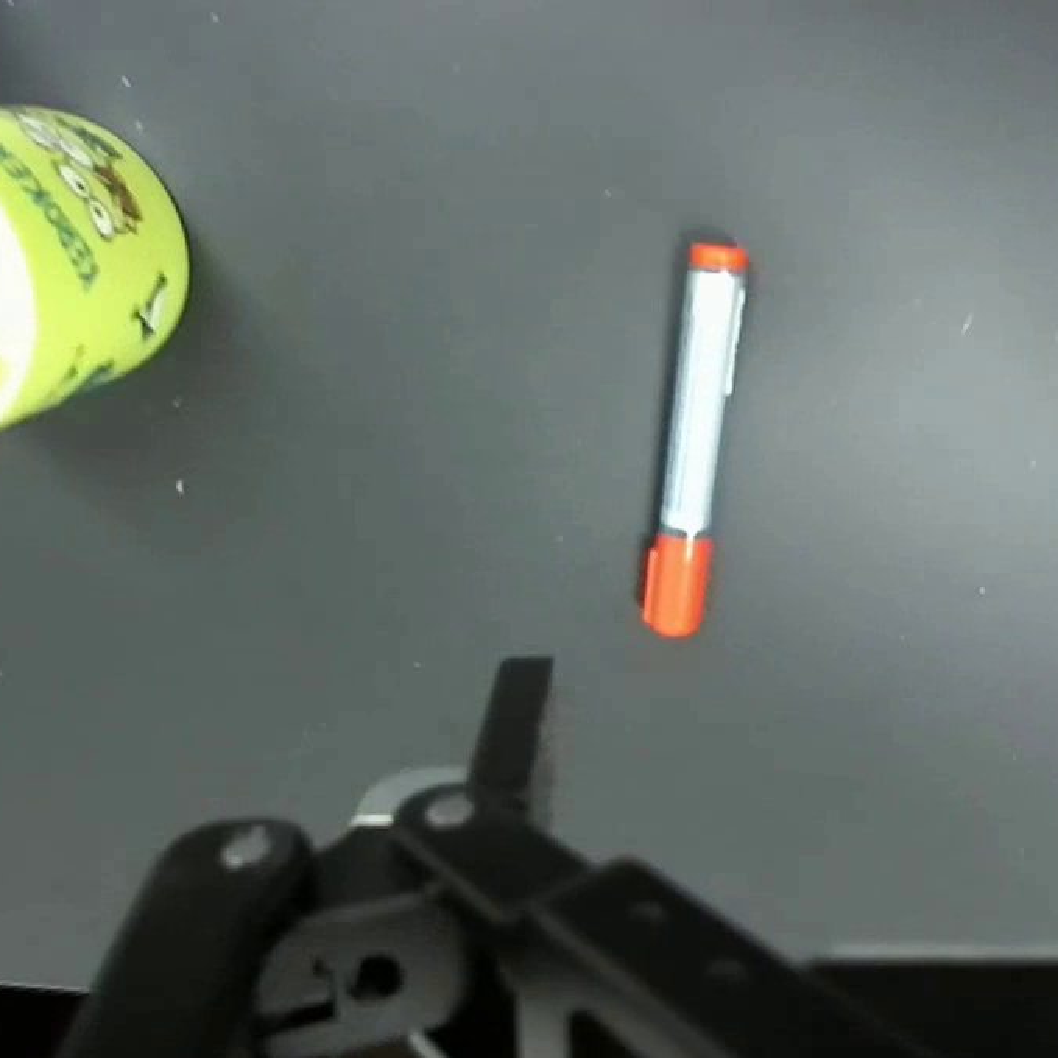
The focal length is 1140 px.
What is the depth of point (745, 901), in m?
0.444
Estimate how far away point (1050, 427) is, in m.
0.376
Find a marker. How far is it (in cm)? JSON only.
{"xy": [700, 407], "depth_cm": 35.9}
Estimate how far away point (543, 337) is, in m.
0.370
